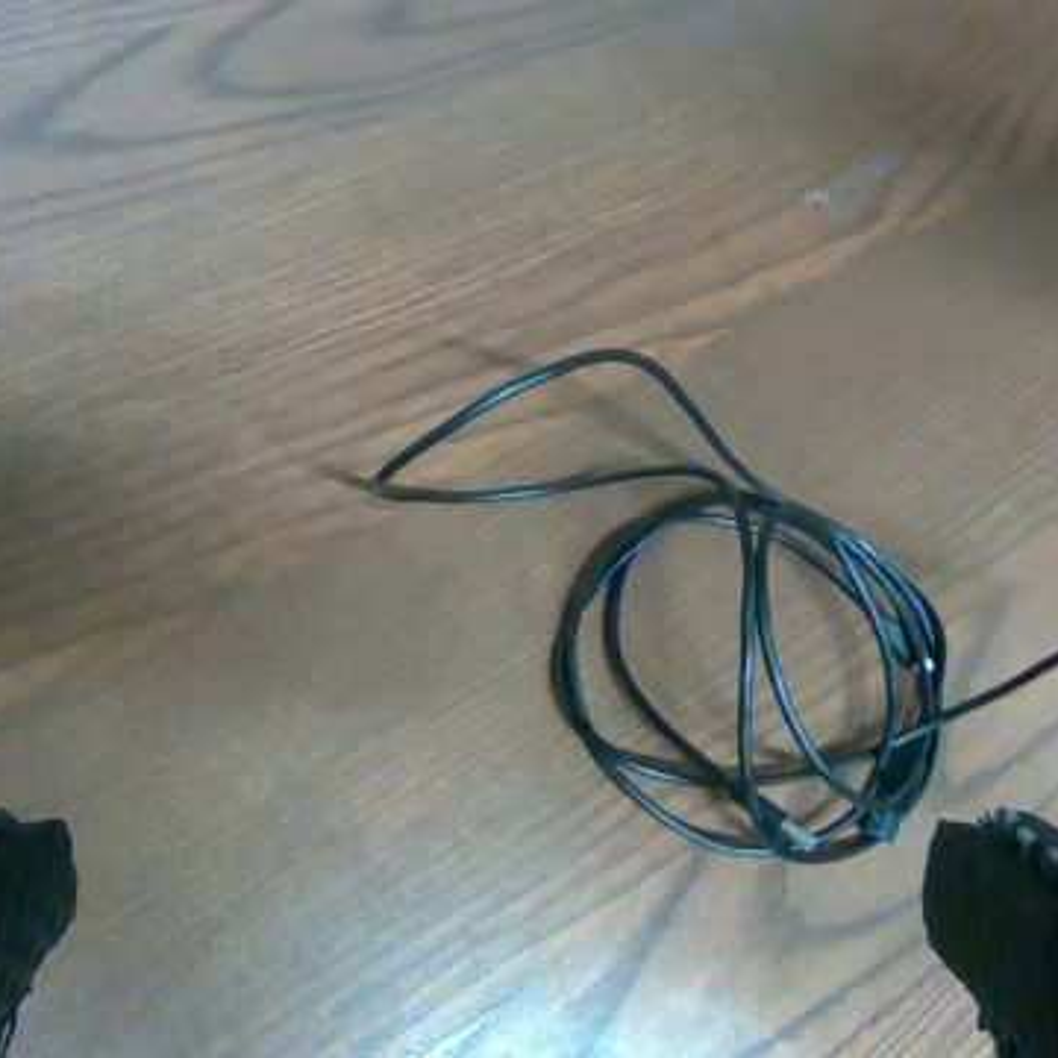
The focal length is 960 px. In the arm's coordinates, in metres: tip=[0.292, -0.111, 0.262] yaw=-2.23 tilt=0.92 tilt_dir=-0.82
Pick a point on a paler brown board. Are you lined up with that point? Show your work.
Paler brown board: at (45, 274)
Going straight down, the gripper lands at: (339, 948)
Error right in the image ≈ -0.149 m
Error up in the image ≈ 0.268 m
Image right, in the arm's axes = (cos(yaw), sin(yaw)) = (cos(-2.23), sin(-2.23)) = (-0.612, -0.790)
Image up, in the arm's axes = (-sin(yaw), cos(yaw)) = (0.790, -0.612)
Move = error right × image right + error up × image up = -0.149 × (-0.612, -0.790) + 0.268 × (0.790, -0.612) = (0.303, -0.046) m
New position = tip + move = (0.292, -0.111) + (0.303, -0.046) = (0.595, -0.157) m
Length of the move = √(0.303² + (-0.046)²) = 0.306 m
Lined up (within 0.02 m)? 0.306 ≥ 0.02, so no
